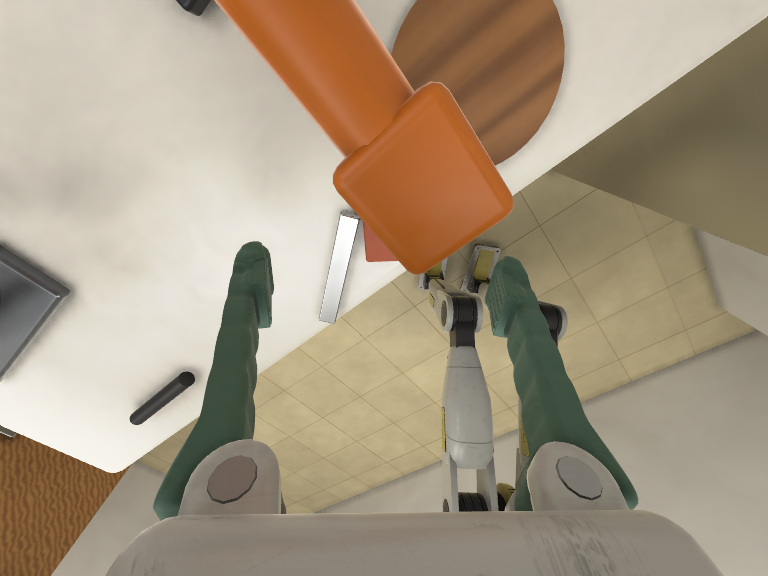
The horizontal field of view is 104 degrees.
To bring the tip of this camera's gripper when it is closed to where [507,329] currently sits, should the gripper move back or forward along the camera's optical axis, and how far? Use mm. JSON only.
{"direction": "back", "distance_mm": 28}

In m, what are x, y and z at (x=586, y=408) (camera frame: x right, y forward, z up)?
(1.101, 1.639, -0.655)

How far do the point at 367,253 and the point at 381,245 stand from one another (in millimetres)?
12

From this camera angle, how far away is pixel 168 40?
0.171 metres

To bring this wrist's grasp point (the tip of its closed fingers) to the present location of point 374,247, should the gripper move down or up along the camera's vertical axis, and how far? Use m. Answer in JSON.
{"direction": "up", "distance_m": 0.020}

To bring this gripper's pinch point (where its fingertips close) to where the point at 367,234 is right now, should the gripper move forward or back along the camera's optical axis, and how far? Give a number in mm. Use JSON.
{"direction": "forward", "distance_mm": 31}

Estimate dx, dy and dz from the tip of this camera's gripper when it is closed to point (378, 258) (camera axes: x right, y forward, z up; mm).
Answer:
(-4, 40, 13)

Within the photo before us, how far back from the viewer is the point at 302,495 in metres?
2.273

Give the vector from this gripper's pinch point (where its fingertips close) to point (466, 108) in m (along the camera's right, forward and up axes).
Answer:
(0.050, 0.005, 0.100)

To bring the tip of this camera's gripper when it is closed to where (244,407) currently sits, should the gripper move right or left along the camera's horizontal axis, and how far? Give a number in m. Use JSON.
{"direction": "left", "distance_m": 0.038}

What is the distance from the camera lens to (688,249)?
1.201 meters

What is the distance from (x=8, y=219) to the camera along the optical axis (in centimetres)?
22.8

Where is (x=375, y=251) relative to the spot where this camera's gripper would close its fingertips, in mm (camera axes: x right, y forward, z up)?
(-6, 38, 17)

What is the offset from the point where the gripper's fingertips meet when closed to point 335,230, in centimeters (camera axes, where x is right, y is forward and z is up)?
(-3.6, 5.1, 3.5)

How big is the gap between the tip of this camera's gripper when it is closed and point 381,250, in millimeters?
41

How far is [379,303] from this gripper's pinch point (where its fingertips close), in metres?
1.189

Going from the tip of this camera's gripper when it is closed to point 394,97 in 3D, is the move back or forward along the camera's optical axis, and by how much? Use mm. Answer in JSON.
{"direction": "back", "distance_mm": 114}

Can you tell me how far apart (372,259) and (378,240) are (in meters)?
0.015

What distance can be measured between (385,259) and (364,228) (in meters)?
0.027

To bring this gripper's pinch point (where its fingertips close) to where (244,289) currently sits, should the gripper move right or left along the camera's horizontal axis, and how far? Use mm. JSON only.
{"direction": "left", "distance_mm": 60}
